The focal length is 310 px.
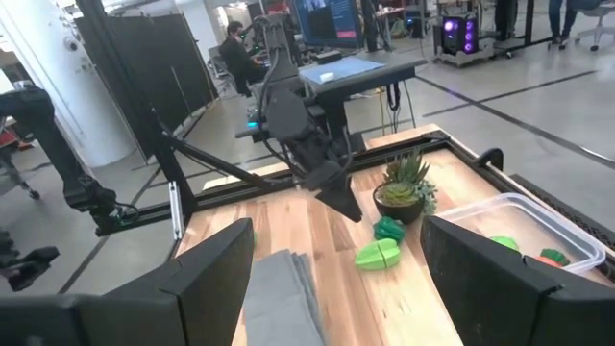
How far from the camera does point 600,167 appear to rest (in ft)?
6.331

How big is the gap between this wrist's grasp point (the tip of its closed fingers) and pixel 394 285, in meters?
0.445

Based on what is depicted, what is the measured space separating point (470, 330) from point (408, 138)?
34.60 inches

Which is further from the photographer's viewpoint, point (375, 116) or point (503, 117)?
point (375, 116)

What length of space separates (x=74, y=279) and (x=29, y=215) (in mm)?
1911

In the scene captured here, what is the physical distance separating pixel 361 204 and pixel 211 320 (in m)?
0.666

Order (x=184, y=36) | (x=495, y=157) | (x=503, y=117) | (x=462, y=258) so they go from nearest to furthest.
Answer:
(x=462, y=258) → (x=495, y=157) → (x=503, y=117) → (x=184, y=36)

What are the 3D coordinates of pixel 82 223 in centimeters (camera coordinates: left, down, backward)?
(217.6, 47.2, -296.2)

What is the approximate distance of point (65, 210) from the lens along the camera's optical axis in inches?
131.17

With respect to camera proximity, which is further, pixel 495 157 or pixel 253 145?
pixel 253 145

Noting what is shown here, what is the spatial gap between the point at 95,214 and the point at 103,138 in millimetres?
3760

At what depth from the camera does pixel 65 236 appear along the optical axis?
2784mm

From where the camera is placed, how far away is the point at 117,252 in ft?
7.814

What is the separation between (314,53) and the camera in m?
1.611

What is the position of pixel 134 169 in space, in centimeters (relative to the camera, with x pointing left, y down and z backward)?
(216.1, -5.7, -382.8)

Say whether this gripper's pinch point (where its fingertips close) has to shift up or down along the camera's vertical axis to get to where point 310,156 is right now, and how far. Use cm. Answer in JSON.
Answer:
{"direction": "up", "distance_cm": 4.5}

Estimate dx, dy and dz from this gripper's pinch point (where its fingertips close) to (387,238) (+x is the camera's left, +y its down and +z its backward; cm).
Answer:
(-12.9, 9.6, -44.4)

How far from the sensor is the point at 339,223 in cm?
67.5

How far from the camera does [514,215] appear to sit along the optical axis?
57.1 centimetres

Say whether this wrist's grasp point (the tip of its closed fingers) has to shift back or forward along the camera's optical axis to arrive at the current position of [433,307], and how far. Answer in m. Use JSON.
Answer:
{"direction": "forward", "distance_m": 0.345}

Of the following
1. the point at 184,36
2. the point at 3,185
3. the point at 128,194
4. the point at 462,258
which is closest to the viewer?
the point at 462,258

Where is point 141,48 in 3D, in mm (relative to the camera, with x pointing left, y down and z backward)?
(2252, -1689, -4160)

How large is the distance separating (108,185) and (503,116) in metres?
4.225

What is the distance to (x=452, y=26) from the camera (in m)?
4.614

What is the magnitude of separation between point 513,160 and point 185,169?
3.066 meters

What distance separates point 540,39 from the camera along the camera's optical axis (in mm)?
4407

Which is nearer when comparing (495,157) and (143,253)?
(495,157)
